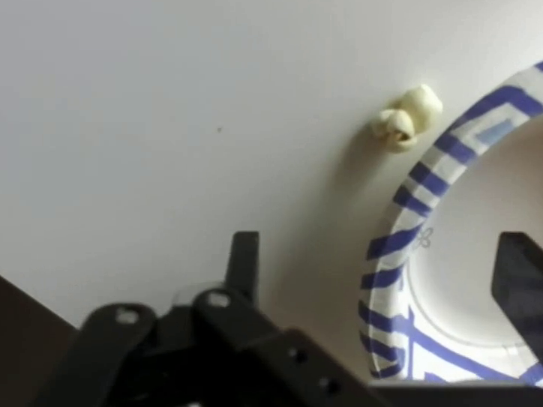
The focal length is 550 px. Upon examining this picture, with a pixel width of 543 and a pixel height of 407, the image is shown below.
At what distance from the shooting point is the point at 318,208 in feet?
0.63

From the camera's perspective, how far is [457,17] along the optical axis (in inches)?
6.77

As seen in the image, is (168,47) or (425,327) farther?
(425,327)

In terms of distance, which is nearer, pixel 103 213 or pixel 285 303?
pixel 103 213

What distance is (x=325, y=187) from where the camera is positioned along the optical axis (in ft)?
0.62

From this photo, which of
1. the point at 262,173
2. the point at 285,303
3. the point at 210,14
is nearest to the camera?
the point at 210,14

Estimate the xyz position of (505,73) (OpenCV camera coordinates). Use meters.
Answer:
(0.078, -0.043, 0.182)

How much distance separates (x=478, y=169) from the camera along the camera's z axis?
19.5cm

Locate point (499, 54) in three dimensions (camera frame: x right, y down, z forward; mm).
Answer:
(75, -49, 179)

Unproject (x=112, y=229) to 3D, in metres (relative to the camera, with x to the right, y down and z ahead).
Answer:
(-0.052, 0.009, 0.181)

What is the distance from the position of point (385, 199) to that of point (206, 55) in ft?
0.26

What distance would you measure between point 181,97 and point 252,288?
2.71 inches

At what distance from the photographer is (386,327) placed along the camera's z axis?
16.9 centimetres

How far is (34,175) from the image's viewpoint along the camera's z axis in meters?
0.17

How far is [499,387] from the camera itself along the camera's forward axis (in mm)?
96

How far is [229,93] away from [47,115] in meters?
0.05

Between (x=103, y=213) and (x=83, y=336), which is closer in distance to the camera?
(x=83, y=336)

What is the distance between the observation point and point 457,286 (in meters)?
0.21

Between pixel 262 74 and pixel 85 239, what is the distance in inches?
3.10

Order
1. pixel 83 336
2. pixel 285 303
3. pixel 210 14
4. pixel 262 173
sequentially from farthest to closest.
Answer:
pixel 285 303, pixel 262 173, pixel 210 14, pixel 83 336

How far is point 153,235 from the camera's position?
0.606ft

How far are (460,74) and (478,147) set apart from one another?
0.04m

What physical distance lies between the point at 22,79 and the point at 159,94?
3.8 centimetres
